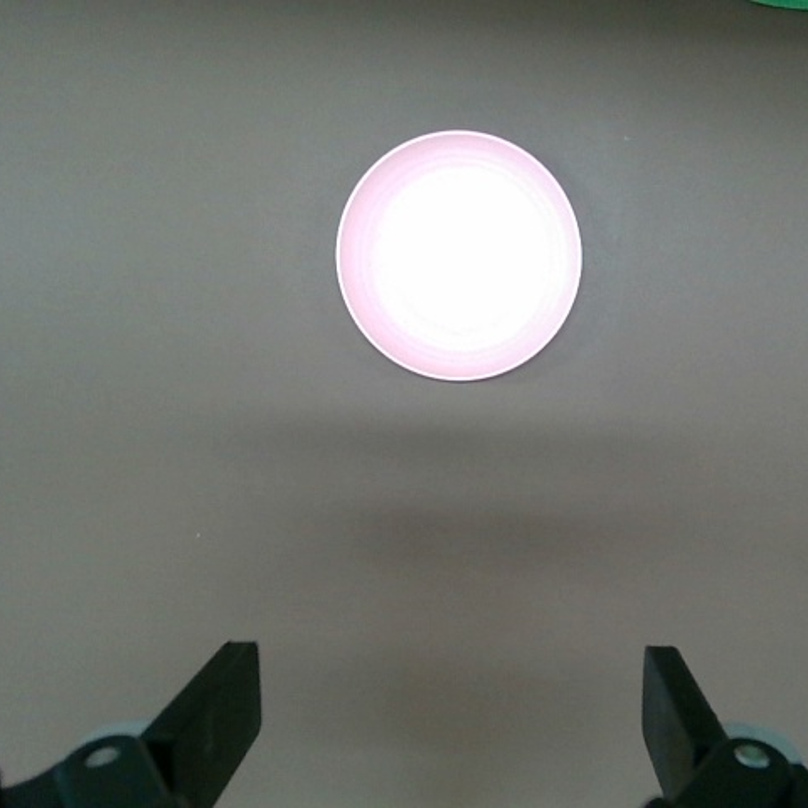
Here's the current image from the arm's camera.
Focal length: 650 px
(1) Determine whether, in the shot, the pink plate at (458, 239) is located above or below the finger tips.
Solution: above
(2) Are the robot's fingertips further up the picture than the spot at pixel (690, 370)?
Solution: no
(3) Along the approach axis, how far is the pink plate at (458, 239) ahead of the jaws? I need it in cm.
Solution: about 39.0cm
